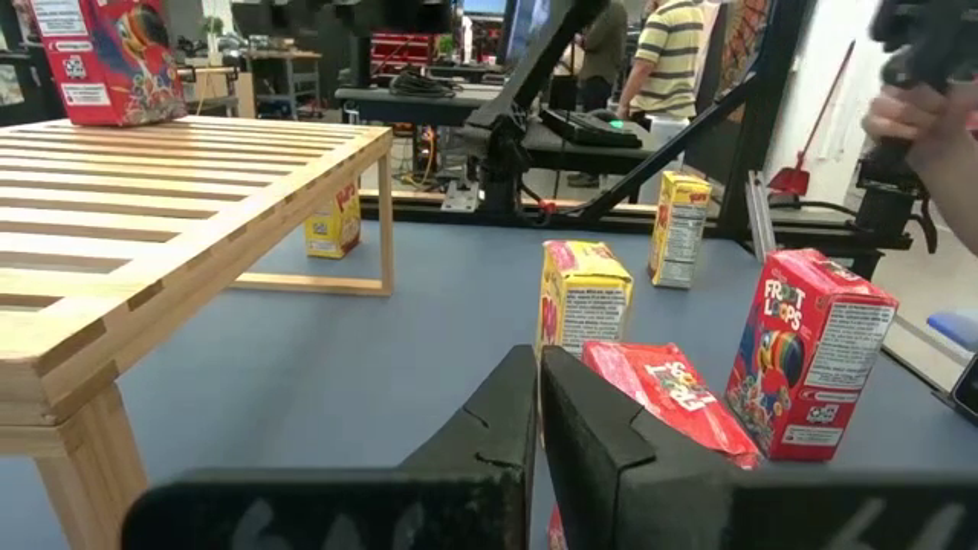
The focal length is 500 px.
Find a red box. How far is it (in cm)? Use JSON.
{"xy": [819, 318], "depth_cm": 28.8}
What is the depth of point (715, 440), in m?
0.165
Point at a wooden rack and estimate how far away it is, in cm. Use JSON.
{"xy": [147, 208], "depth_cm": 20.3}
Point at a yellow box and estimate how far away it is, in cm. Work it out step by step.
Location: (683, 196)
Endpoints: (669, 287), (688, 175)
Span in pixels = √((688 - 669)² + (287 - 175)²) = 114 px
True span ≈ 12.7 cm
Distance = focal length × true span / span in pixels = 500 × 12.7 / 114 = 55.7 cm
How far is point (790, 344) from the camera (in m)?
0.313
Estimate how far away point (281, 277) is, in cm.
52.8
